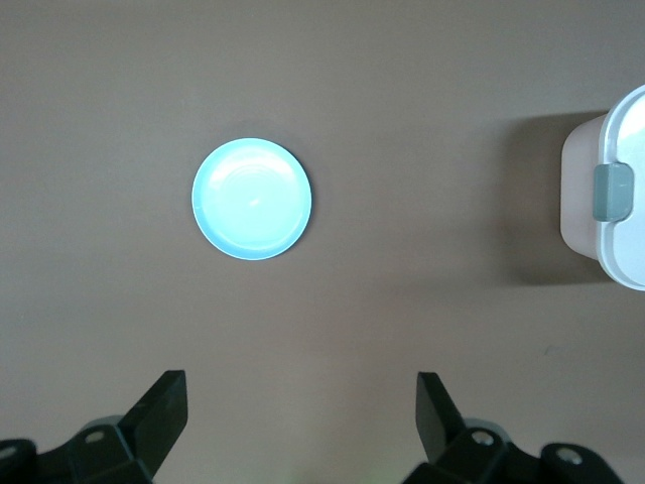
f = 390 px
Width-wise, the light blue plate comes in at 18.4 cm.
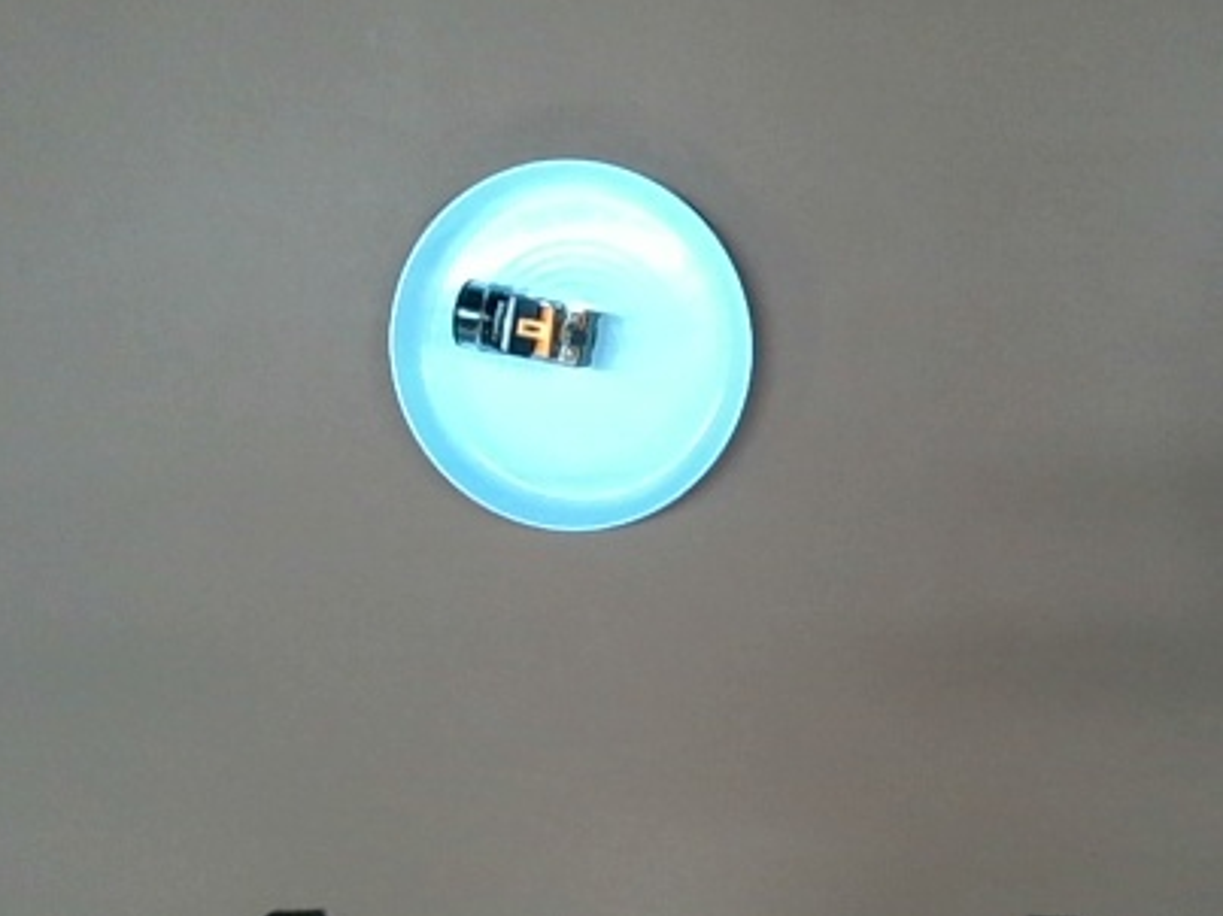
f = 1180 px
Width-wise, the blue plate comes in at 18.4 cm.
